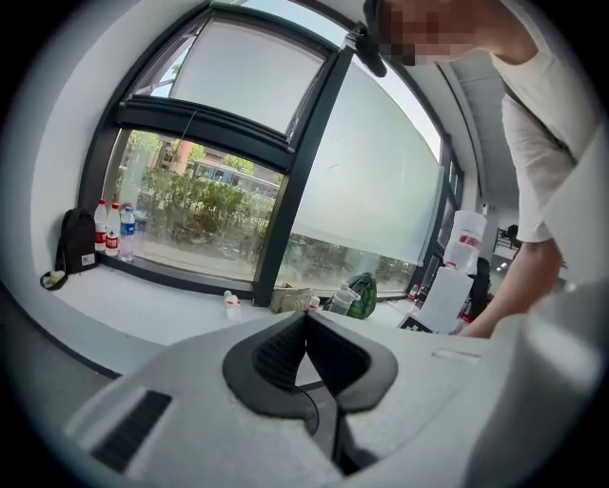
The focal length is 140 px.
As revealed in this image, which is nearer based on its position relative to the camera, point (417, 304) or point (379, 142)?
point (379, 142)

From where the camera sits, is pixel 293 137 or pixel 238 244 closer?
pixel 293 137

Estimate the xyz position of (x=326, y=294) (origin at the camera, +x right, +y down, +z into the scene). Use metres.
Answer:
(0.129, 0.325, 0.835)

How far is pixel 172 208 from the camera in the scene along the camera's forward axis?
1.600 feet

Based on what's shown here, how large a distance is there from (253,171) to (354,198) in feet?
1.918

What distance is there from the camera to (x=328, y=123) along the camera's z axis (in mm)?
653

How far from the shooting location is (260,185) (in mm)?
613

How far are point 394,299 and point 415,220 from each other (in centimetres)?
80.0

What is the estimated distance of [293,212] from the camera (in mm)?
579

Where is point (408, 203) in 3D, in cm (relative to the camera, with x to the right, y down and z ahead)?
(90.7, -33.3, 108.7)

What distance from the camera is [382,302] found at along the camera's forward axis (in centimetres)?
110.7

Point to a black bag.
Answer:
[74,244]

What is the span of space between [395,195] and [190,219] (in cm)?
131.1

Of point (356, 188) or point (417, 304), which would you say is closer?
point (356, 188)

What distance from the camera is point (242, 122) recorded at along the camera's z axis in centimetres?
43.3

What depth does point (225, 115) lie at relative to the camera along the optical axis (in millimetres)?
401

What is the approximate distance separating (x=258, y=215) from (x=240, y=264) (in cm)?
25.2

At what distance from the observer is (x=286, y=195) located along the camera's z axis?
0.553 metres
